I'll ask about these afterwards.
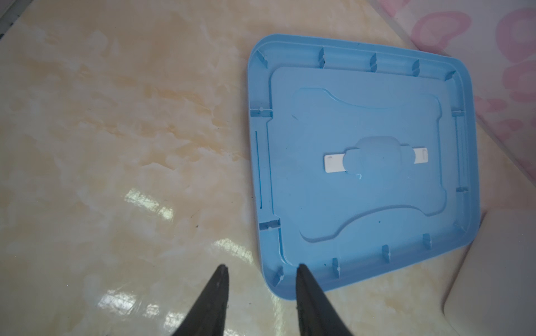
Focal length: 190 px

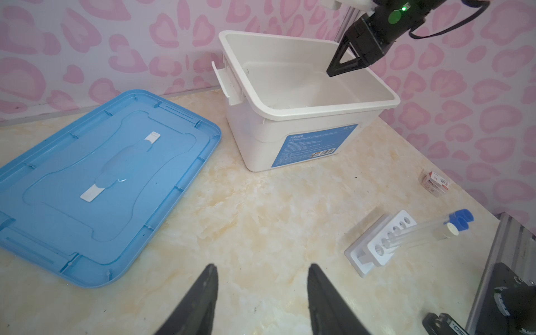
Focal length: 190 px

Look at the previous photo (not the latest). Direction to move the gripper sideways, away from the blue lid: left.
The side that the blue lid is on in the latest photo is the left.
